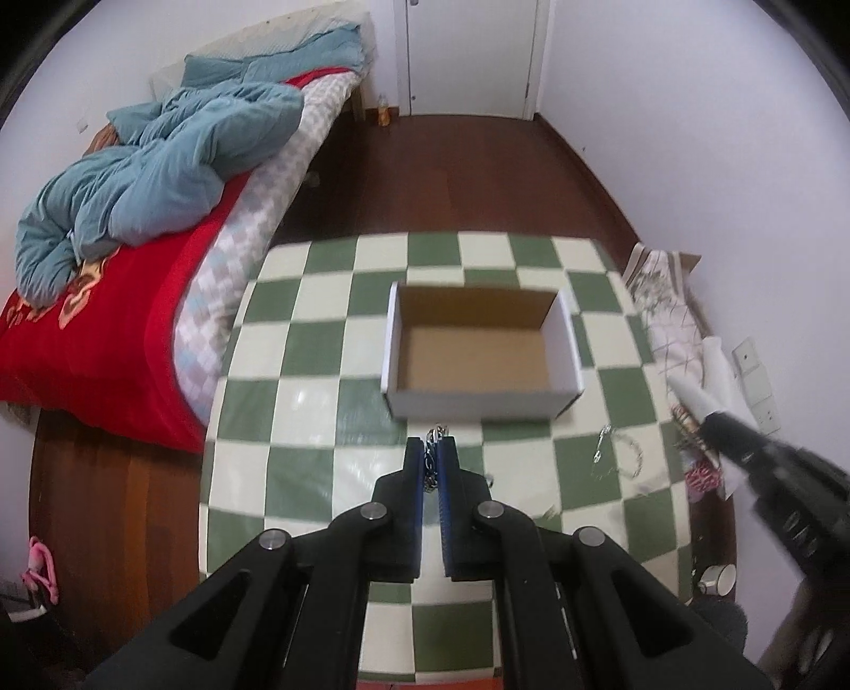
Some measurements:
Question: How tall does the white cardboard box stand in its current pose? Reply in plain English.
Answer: Its top is 6.9 centimetres up.

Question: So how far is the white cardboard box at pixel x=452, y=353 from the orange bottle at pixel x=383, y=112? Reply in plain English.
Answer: About 206.3 centimetres apart.

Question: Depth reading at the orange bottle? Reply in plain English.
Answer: The camera is 164.4 centimetres from the orange bottle.

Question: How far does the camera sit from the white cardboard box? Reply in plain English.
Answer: Approximately 36.9 centimetres.

